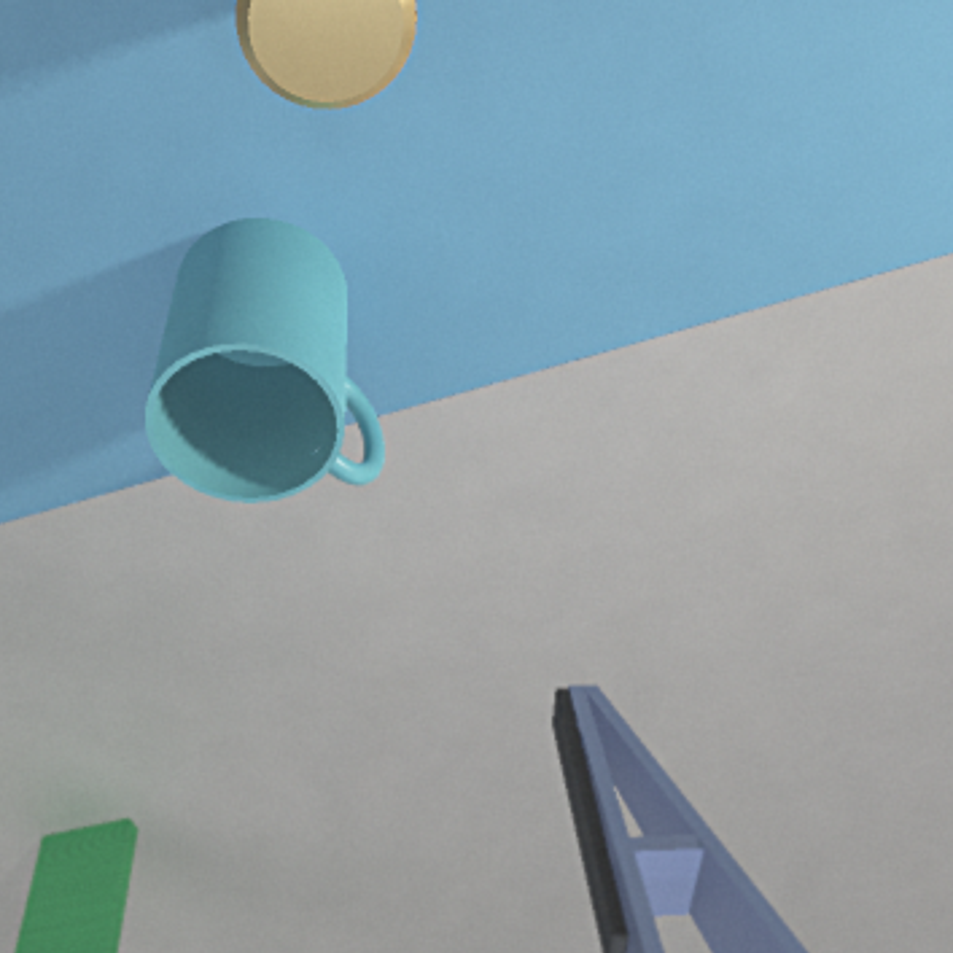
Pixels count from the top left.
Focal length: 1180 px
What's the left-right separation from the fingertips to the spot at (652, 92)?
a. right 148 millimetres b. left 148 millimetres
a
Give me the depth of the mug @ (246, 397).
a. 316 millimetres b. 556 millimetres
b
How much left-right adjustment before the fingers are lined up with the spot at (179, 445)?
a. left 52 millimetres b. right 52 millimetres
a
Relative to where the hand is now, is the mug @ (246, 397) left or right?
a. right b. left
b
